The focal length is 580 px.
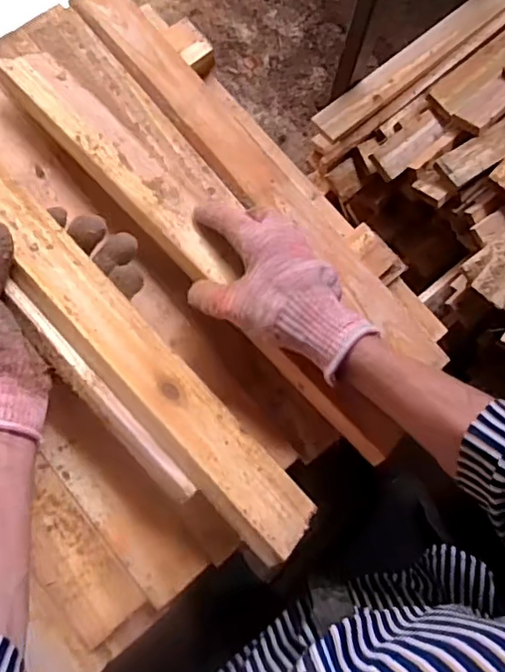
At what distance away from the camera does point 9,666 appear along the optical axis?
1.162 feet

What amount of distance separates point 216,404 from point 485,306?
20.39 inches

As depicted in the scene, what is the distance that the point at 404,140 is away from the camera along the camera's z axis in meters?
0.867

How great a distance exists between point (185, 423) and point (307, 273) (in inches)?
5.41

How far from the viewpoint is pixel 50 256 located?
1.478ft

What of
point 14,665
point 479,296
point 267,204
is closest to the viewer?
point 14,665

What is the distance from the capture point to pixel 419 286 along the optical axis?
1.001 metres

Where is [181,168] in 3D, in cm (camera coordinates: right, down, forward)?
(-6.6, -15.7, 53.5)

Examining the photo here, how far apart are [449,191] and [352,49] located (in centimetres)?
25.4

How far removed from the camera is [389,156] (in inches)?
33.52

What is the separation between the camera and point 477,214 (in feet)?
2.745

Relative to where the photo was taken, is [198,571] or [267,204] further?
[267,204]

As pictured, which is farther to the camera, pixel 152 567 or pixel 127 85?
pixel 127 85

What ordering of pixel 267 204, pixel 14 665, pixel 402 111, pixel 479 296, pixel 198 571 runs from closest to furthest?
1. pixel 14 665
2. pixel 198 571
3. pixel 267 204
4. pixel 479 296
5. pixel 402 111

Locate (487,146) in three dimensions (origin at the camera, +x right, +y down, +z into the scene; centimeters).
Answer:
(36.1, -29.1, 83.5)

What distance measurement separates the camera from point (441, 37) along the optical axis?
911 mm

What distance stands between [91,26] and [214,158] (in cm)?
18.5

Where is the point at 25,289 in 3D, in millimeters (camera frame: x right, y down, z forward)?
(-165, -36, 442)

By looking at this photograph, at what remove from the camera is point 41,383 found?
0.445 meters

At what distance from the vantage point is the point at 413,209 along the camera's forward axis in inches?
37.86

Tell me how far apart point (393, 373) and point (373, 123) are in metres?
0.647

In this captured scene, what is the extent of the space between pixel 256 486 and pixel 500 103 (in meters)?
0.737

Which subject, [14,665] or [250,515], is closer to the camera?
[14,665]
